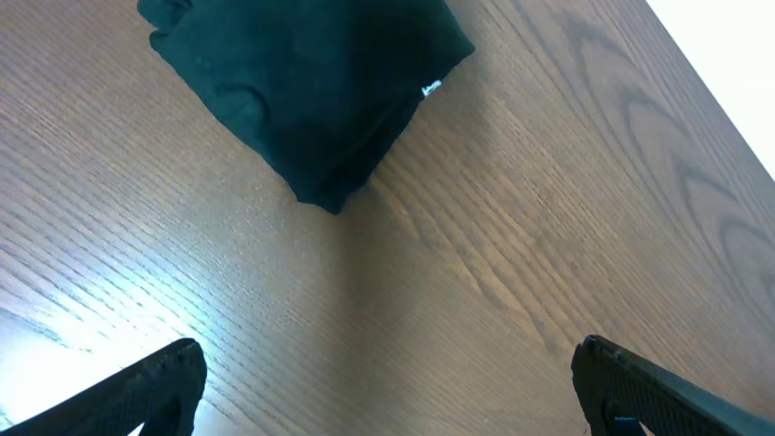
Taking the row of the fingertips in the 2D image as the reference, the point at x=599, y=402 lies below it.
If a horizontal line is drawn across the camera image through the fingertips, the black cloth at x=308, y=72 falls above it.
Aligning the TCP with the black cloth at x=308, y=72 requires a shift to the left.
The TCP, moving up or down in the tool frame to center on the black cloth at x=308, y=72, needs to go 0.05 meters up.
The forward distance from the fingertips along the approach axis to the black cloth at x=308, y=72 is 0.20 meters.
